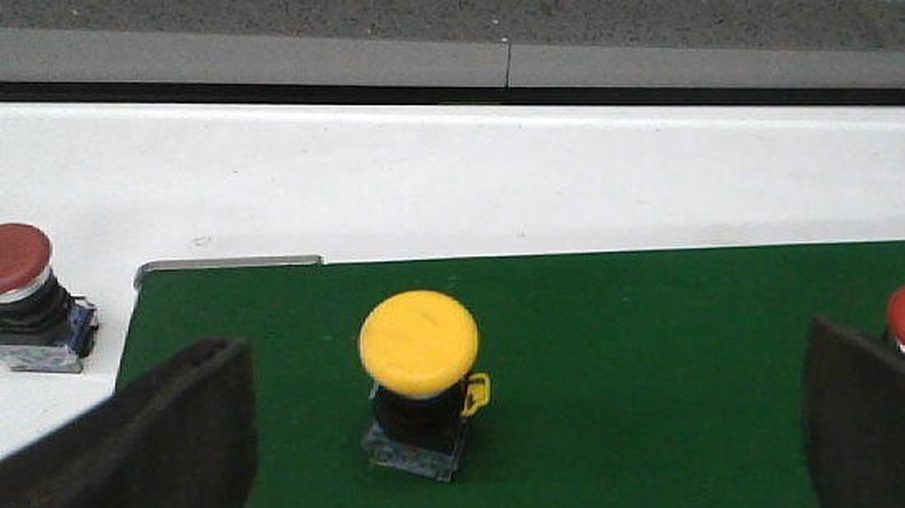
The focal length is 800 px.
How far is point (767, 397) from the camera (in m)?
0.34
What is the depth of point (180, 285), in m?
0.35
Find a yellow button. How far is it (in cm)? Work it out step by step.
Position in the image: (418, 339)
Opposite edges: (378, 383), (458, 302)
Size in pixels = sqrt((458 - 378)**2 + (383 - 302)**2) = 114 px
Real size ~ 3.7 cm
Depth = focal length * real size / size in pixels = 800 * 3.7 / 114 = 26.0 cm
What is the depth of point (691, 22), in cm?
51.1
